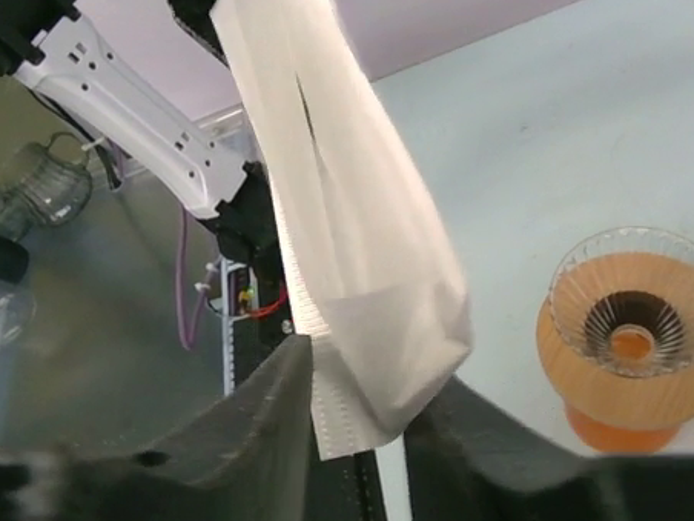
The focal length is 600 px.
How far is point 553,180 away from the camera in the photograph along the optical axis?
2.067 feet

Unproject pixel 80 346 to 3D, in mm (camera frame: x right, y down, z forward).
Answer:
(-334, 108, 753)

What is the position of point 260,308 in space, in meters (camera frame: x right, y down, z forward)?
(-0.096, 0.053, 0.669)

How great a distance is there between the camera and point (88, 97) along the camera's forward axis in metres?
0.487

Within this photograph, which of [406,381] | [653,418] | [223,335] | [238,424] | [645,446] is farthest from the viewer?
[223,335]

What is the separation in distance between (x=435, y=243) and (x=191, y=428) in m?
0.054

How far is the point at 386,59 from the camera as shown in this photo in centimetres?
85.8

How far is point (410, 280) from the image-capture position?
0.369 feet

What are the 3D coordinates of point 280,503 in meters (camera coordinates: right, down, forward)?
(-0.010, 0.035, 0.086)

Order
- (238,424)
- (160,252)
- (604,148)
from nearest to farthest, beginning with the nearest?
(238,424) → (604,148) → (160,252)

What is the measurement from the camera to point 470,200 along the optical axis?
0.655 m

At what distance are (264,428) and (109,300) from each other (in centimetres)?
74.8

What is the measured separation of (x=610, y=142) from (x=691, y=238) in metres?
0.143

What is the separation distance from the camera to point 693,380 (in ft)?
1.154

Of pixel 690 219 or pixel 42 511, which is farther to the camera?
pixel 690 219

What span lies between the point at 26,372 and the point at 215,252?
11.33 inches

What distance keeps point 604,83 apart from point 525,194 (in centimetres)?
17.0

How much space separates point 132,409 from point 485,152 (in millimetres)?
491

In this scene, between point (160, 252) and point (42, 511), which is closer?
point (42, 511)

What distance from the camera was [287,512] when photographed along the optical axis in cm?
9.3

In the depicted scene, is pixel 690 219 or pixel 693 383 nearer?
pixel 693 383

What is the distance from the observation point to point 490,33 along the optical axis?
2.760 feet

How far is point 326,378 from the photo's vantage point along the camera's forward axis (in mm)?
135
